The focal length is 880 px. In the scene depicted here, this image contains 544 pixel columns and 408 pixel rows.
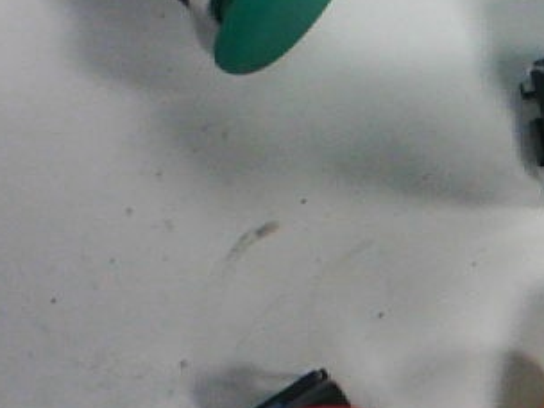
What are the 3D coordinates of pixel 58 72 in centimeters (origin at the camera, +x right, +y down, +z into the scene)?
(-4.7, -2.9, 19.6)

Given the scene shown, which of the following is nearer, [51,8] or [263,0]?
[263,0]

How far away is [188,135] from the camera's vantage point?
198mm

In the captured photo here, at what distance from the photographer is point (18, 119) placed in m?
0.194

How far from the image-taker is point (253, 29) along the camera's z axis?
0.171 meters

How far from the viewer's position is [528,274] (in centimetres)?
19.3

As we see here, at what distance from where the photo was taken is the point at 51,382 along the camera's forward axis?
0.608ft

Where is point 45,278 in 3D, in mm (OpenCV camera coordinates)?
(-48, 16, 188)

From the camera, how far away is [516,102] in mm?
198

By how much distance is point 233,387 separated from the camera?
0.187m

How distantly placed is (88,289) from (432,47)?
93 mm

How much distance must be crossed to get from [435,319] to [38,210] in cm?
9.0

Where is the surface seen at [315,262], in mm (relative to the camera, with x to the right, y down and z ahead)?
(10, 13, 194)

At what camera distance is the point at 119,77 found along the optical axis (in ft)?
0.650

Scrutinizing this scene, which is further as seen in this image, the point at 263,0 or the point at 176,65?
the point at 176,65

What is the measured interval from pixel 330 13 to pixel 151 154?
0.170 feet

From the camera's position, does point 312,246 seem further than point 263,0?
Yes

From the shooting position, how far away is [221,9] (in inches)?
6.83
